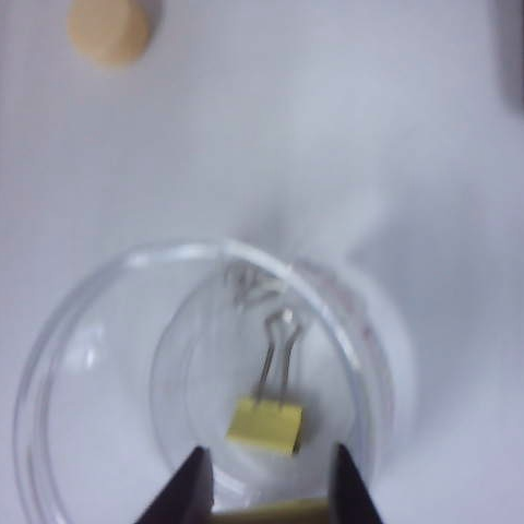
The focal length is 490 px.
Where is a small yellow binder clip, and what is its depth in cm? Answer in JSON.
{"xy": [269, 425], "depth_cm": 18.0}
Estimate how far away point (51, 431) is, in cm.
20.8
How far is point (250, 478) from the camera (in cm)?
18.6
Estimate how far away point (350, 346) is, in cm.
18.1
